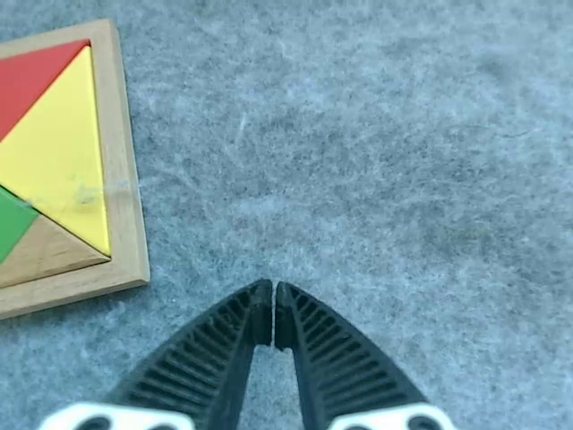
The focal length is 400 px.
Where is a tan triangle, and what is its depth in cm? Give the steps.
Pixel: (47, 251)
Edge pixels: (40, 214), (55, 274)
Apparent span = √((55 - 40)² + (274 - 214)²) = 62 px
Actual span ≈ 2.4 cm
Distance from the camera = focal length × actual span / apparent span = 400 × 2.4 / 62 = 15.5 cm
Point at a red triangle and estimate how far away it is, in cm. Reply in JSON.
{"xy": [27, 73], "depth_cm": 17.1}
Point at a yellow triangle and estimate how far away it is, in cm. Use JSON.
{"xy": [50, 156], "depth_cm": 15.9}
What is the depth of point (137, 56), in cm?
18.1
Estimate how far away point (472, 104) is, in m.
0.16
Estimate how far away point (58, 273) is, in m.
0.15
